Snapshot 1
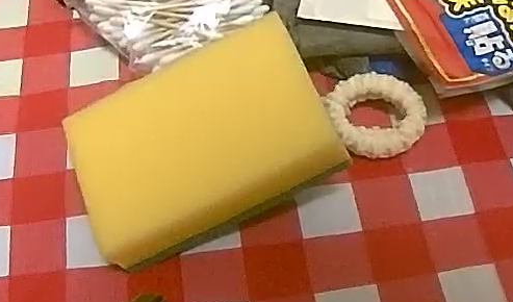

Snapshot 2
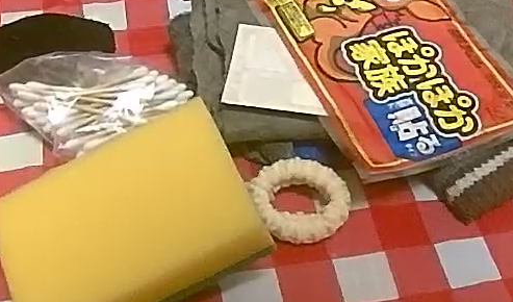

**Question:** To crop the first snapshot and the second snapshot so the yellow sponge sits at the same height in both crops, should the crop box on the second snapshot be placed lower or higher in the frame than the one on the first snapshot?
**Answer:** lower

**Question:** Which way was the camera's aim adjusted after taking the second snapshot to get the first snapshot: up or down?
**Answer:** down

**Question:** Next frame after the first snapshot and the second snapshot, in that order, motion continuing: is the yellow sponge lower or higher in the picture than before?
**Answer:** lower

